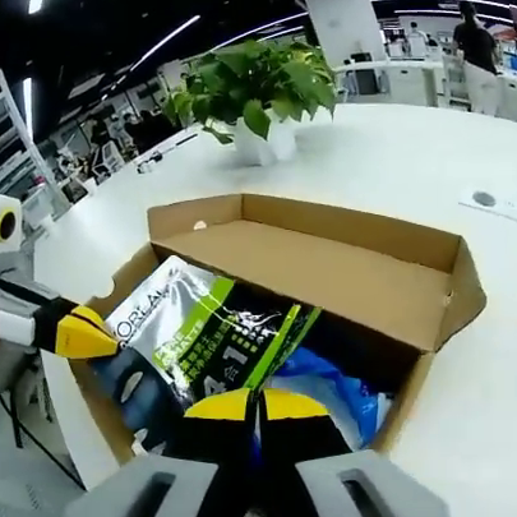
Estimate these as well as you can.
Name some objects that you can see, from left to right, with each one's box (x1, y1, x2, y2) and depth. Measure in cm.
open cardboard box: [71, 194, 486, 463]; 17.8 cm
silver face mask packet: [91, 257, 320, 451]; 17.2 cm
white pillar: [157, 60, 186, 92]; 487.9 cm
green potted plant: [165, 41, 336, 165]; 43.2 cm
blue plastic package: [269, 347, 389, 448]; 13.5 cm

